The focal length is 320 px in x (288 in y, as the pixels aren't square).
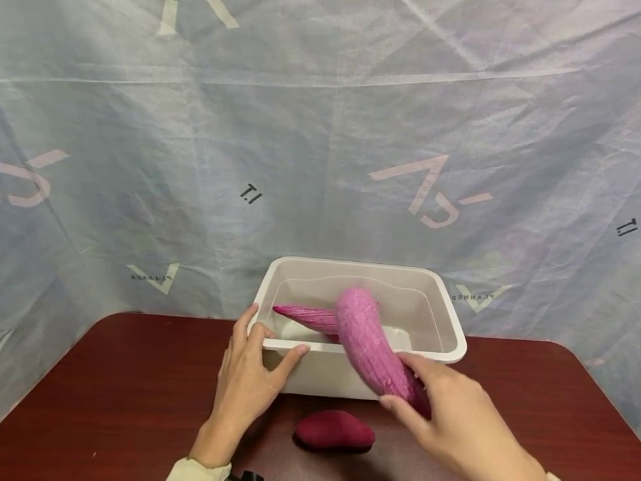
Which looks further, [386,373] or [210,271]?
[210,271]

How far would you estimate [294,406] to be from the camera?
525 mm

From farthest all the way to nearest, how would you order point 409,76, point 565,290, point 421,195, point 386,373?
point 565,290 → point 421,195 → point 409,76 → point 386,373

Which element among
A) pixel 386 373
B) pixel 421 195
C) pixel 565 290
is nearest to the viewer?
pixel 386 373

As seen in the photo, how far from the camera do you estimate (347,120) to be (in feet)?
1.340

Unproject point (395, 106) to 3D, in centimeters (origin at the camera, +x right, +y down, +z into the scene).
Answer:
(9.5, -18.9, 39.4)

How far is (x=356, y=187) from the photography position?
0.485 m

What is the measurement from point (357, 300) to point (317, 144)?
24.2 cm

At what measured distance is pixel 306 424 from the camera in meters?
0.474

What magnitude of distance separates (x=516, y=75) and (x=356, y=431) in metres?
0.570

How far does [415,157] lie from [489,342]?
0.519 m

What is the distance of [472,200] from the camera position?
1.554ft

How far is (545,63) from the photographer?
342mm

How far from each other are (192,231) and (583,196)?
634 mm

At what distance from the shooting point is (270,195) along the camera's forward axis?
0.529 metres

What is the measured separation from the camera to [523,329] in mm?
654

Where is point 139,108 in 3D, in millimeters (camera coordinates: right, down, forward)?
(-230, -187, 426)

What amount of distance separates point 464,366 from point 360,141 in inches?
20.71

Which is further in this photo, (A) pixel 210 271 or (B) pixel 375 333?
(A) pixel 210 271

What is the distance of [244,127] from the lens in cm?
45.8

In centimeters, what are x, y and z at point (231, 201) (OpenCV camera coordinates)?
(-14.3, -7.1, 52.9)

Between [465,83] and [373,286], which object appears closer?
[465,83]

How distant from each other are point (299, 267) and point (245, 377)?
0.263m
